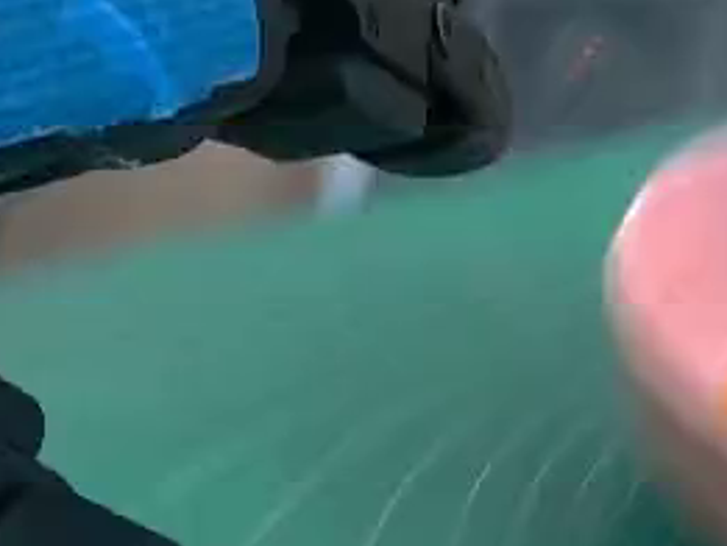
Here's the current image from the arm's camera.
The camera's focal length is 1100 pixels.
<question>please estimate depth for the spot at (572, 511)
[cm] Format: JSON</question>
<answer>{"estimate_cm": 38.3}</answer>
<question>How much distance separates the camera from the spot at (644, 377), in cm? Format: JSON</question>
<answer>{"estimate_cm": 30.0}</answer>
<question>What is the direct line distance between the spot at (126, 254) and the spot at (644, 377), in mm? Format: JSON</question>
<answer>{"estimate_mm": 278}</answer>
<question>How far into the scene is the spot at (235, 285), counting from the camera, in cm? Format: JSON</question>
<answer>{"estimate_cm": 48.6}</answer>
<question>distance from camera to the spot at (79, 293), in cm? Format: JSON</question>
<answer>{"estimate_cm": 48.0}</answer>
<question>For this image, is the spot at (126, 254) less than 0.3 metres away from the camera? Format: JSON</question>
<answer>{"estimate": false}</answer>
